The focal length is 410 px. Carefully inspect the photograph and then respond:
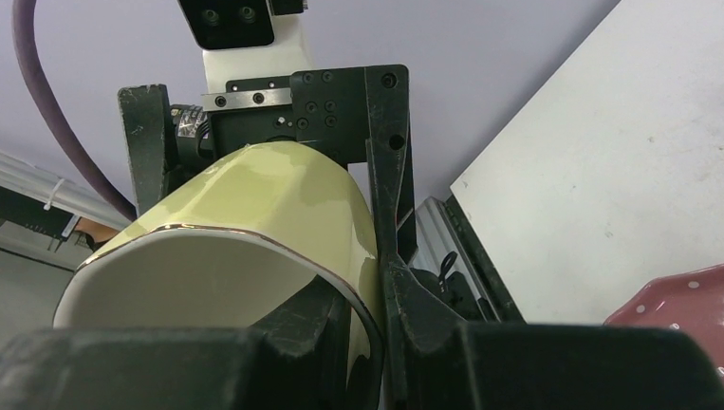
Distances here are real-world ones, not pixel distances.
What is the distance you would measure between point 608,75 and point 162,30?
601 mm

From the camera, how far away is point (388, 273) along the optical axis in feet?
0.379

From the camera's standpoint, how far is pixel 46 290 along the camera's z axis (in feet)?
8.059

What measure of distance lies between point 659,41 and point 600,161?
0.560 ft

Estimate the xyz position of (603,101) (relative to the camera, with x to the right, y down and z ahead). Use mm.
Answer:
(322, -138, 535)

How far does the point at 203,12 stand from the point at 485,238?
0.504m

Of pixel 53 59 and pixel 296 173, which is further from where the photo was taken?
pixel 53 59

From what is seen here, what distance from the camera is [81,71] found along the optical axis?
56.7 centimetres

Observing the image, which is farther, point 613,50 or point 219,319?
point 613,50

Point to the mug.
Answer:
(373, 293)

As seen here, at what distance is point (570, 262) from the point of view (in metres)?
0.474

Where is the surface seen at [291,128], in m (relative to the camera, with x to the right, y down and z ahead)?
(-0.040, -0.043, 0.235)

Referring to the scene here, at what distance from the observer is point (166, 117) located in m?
0.203

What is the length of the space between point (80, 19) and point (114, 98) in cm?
10.6

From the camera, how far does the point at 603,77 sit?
0.551 m

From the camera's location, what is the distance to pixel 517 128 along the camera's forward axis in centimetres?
65.3

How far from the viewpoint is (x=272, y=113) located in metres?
0.230
